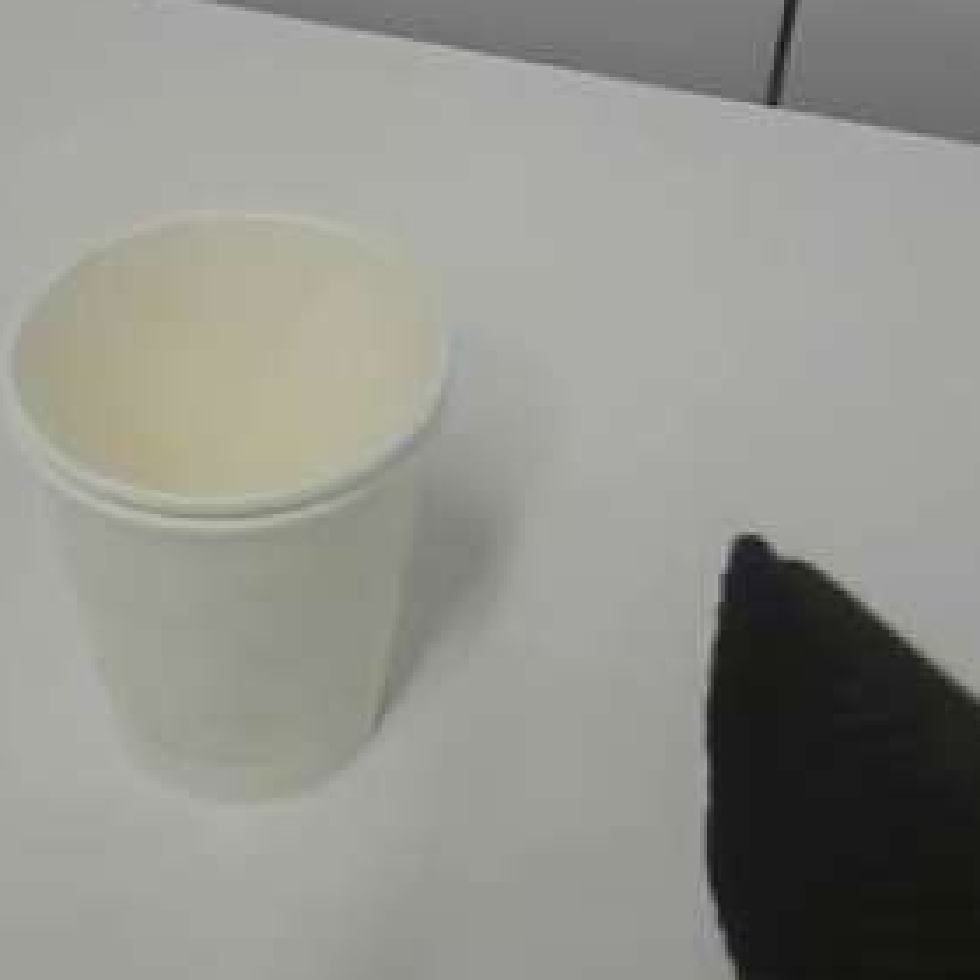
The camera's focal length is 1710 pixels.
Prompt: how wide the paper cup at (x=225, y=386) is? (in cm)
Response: The span of the paper cup at (x=225, y=386) from edge to edge is 6.3 centimeters.

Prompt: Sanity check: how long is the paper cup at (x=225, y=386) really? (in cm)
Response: The object referred to as the paper cup at (x=225, y=386) is roughly 10.0 centimeters long.

